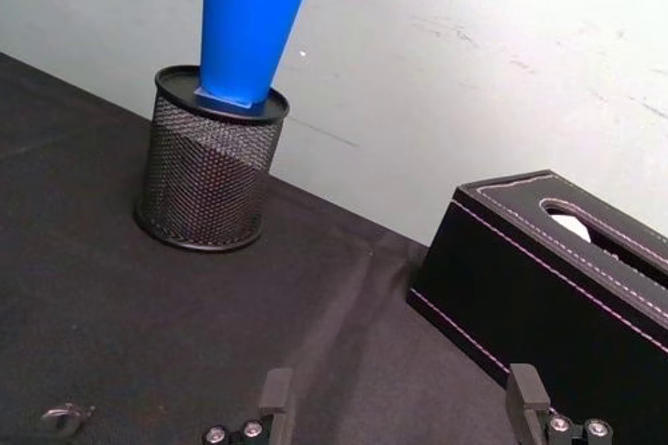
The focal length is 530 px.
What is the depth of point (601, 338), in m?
0.275
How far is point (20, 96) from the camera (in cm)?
44.5
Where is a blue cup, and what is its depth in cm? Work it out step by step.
Position in the image: (247, 26)
Endpoints: (202, 23), (285, 48)
Span in pixels = √((285 − 202)² + (48 − 23)²) = 87 px
Actual span ≈ 5.1 cm
Distance = focal length × actual span ÷ span in pixels = 530 × 5.1 ÷ 87 = 31.1 cm
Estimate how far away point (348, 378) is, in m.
0.290
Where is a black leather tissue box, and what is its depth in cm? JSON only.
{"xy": [604, 281], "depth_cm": 27.6}
